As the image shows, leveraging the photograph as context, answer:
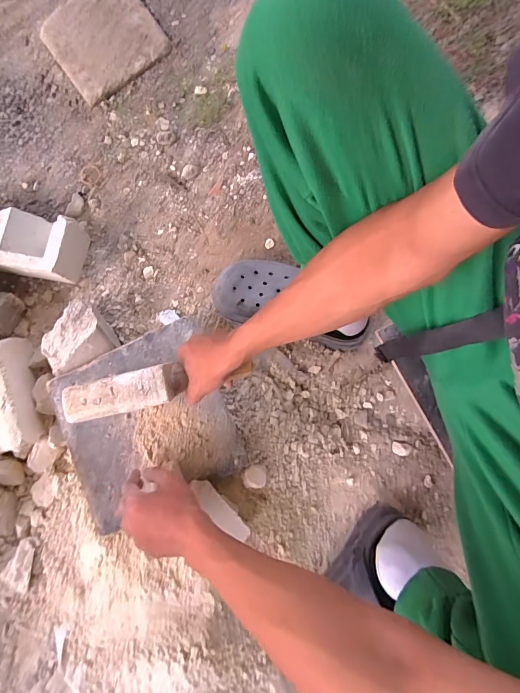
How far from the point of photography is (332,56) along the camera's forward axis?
21.5cm

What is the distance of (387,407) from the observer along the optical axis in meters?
0.68

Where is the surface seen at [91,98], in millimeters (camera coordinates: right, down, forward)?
(-317, -465, 606)

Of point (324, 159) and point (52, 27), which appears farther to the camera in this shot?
point (52, 27)

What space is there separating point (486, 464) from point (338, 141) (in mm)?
313

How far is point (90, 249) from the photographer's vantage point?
2.161 feet

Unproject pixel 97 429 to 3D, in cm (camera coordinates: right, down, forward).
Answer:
(-25.2, 12.1, 57.7)

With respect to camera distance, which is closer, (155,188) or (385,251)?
(385,251)

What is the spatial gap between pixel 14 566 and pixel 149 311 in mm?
439

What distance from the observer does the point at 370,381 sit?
68.0 centimetres

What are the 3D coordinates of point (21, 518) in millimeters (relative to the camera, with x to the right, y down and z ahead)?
(-393, 272, 629)

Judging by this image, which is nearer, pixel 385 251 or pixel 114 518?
pixel 385 251

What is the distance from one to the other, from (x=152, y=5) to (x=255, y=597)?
0.91m

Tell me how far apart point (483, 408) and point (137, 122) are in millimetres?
711

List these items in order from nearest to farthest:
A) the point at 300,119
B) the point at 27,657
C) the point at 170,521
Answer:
the point at 300,119
the point at 170,521
the point at 27,657

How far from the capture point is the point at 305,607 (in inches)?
12.71

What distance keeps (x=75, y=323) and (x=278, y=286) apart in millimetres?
332

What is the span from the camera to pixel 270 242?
0.66m

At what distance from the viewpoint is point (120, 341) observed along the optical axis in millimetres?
652

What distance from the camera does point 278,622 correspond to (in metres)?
0.33

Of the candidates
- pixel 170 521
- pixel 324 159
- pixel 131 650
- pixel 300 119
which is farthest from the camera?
pixel 131 650

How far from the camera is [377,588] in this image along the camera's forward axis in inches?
21.19

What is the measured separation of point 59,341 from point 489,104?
89.8 centimetres
